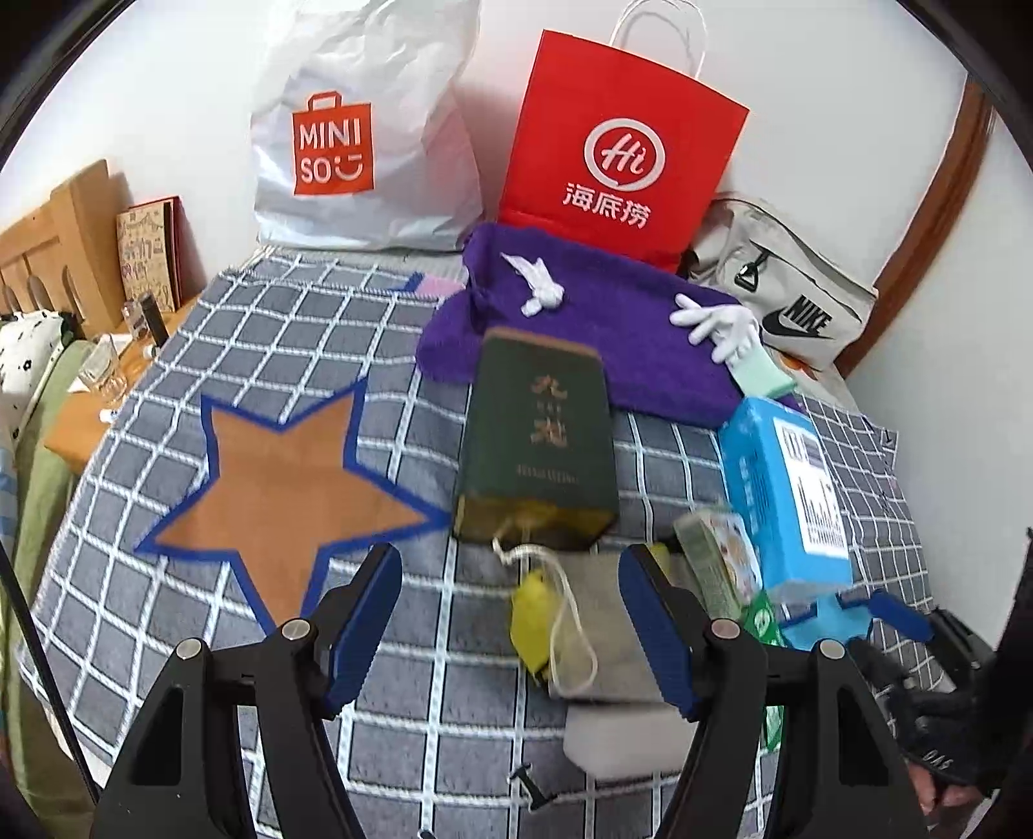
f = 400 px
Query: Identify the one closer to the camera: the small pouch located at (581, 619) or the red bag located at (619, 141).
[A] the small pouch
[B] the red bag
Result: A
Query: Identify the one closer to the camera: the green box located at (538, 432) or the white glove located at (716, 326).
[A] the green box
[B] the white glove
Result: A
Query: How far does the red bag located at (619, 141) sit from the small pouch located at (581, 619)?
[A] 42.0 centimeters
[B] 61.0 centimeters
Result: A
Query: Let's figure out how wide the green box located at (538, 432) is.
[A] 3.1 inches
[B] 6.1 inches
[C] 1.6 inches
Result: A
